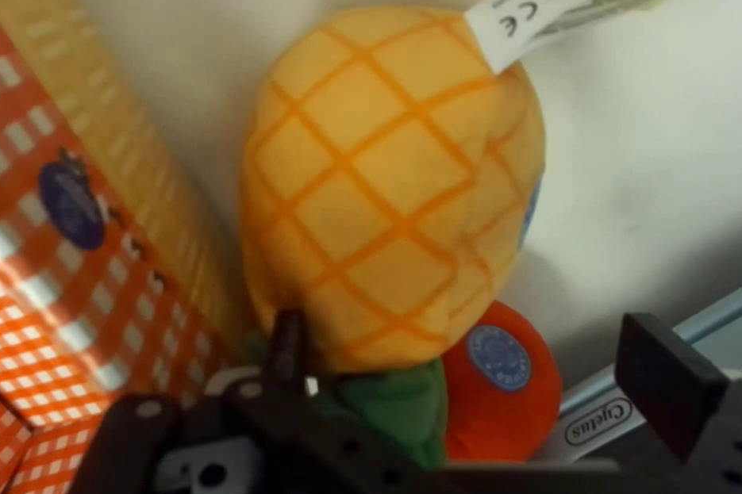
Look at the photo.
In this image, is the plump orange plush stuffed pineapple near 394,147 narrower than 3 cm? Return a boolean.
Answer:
false
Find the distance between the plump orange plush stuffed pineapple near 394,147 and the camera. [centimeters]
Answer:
13.6
